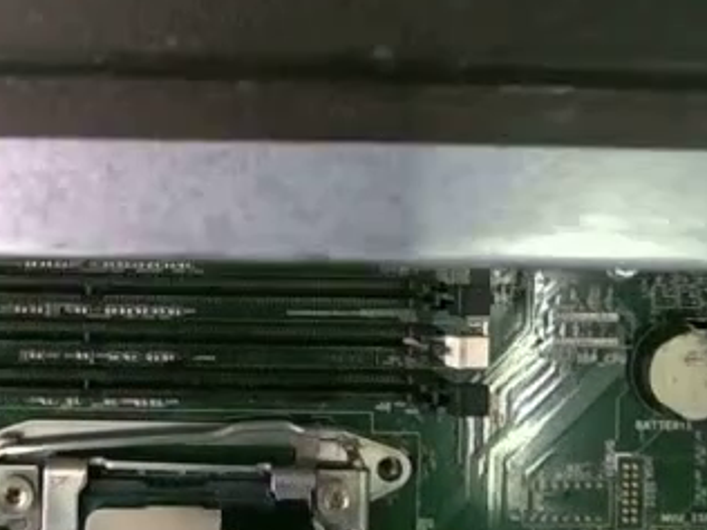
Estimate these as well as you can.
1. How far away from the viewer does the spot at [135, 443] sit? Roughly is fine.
about 19 centimetres
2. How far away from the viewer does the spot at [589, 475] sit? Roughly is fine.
about 21 centimetres
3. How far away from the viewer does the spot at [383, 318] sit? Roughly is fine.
about 20 centimetres
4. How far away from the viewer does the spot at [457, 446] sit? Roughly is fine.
about 21 centimetres
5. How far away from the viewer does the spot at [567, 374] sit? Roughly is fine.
about 21 centimetres
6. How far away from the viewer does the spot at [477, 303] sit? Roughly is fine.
about 19 centimetres
